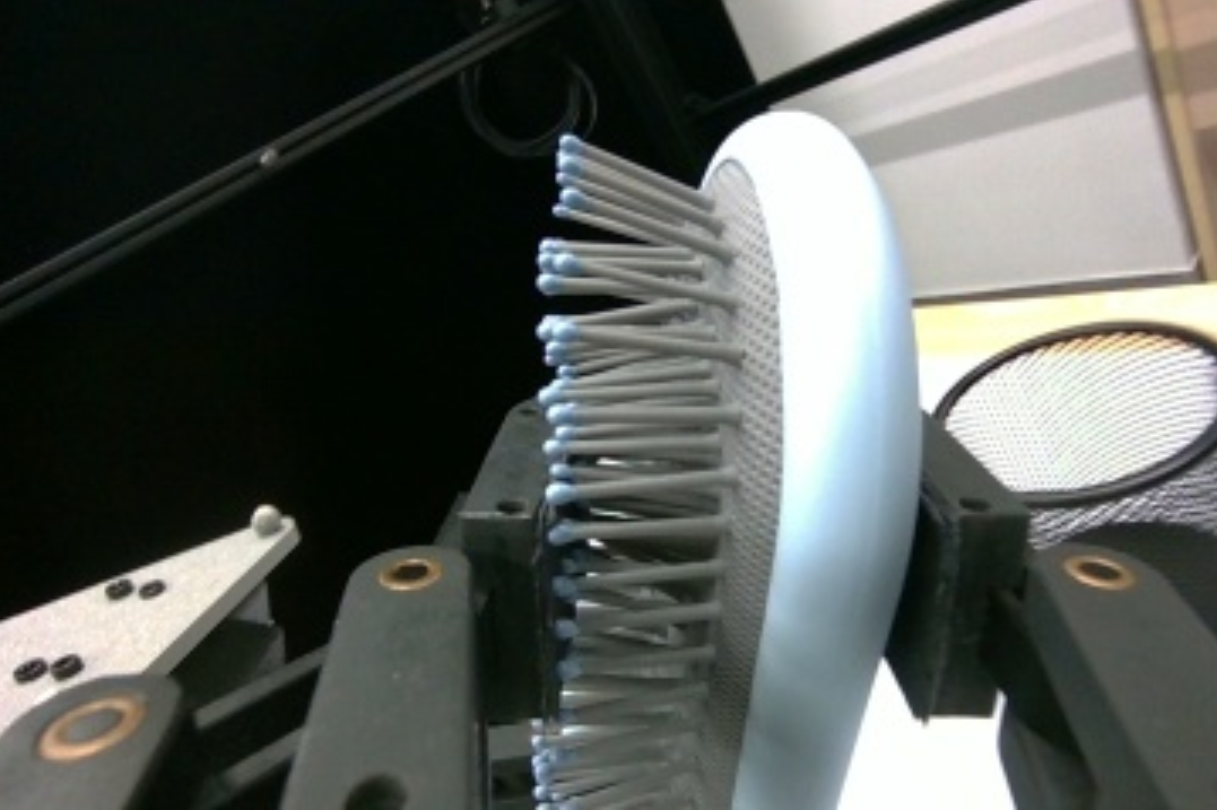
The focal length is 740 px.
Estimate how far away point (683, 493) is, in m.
0.081
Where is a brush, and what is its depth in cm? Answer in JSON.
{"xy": [733, 408], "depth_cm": 8.0}
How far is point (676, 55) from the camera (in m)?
1.459
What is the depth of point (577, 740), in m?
0.081
